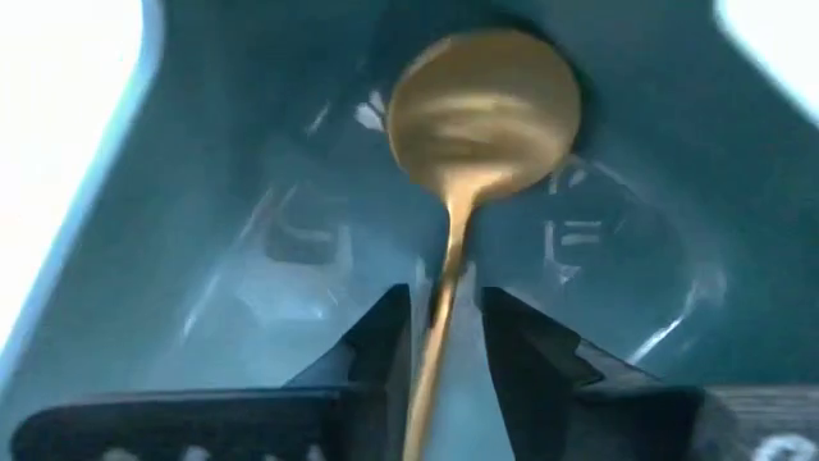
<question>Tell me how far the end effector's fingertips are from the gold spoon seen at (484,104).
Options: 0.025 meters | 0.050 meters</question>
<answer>0.050 meters</answer>
